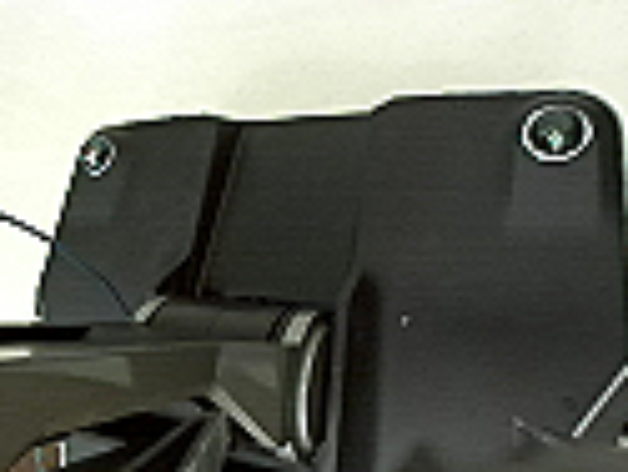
Q1. Can you tell if the spot at pixel (x=399, y=102) is closer to the camera than the spot at pixel (x=449, y=404)? Yes or no?
A1. no

Q2. What distance is the spot at pixel (x=404, y=273) from the camera at?
A2. around 42.3 cm

Q3. Work out how far the spot at pixel (x=489, y=293) is from the camera's viewpoint.
A3. around 40.3 cm

Q4. What's the straight distance from the spot at pixel (x=399, y=102) over to the spot at pixel (x=449, y=404)?
A4. around 29.6 cm

Q5. Please compute the straight-line distance between the spot at pixel (x=535, y=123) and the spot at pixel (x=489, y=293).
A5. around 16.3 cm

Q6. Would you say the spot at pixel (x=575, y=203) lies more than 20 cm from where the camera is? Yes or no?
A6. yes

Q7. Camera-to-spot at pixel (x=535, y=123) range?
A7. around 42.2 cm

Q8. depth from camera for the spot at pixel (x=258, y=323)
A8. around 36.9 cm

